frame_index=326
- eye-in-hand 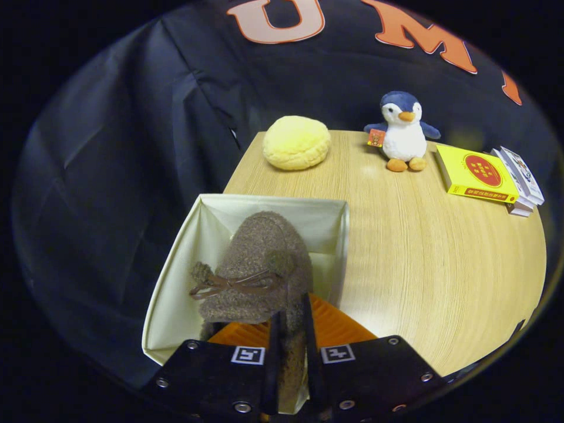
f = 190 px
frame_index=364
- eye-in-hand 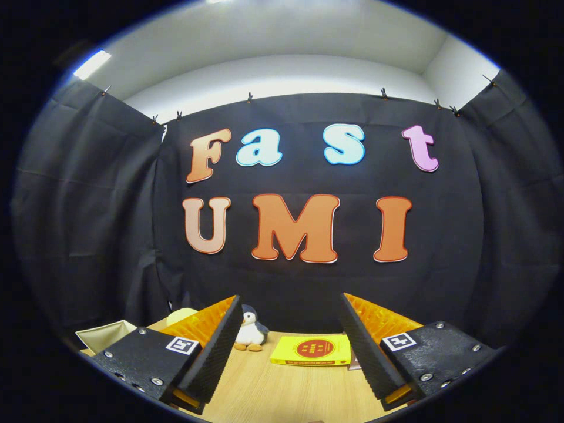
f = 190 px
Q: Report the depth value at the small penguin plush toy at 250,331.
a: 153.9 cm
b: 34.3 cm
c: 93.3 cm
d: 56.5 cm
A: d
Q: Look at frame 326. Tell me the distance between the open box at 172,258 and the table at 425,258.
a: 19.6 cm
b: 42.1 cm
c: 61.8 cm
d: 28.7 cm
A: b
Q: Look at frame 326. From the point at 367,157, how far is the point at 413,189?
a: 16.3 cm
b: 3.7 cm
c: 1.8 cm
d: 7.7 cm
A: a
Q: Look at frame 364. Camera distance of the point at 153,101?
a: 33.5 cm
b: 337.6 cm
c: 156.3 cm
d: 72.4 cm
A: c
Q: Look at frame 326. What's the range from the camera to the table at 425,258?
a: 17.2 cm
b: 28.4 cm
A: b
